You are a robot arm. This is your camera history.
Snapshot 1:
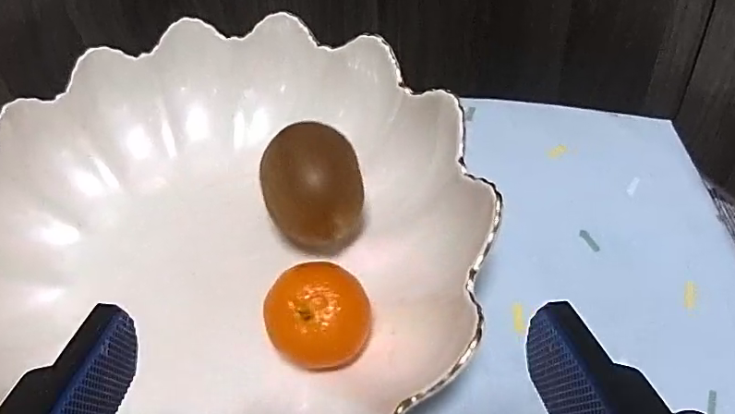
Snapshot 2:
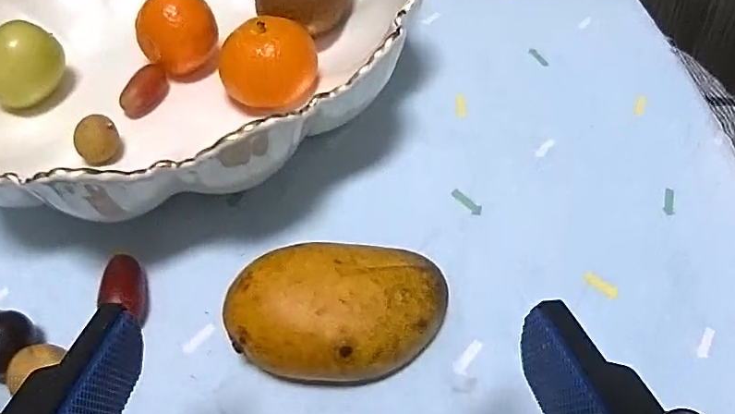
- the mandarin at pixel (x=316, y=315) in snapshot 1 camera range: 9.2 inches
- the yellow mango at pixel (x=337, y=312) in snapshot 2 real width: 1.8 inches
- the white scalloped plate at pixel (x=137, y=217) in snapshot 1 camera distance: 12.6 inches
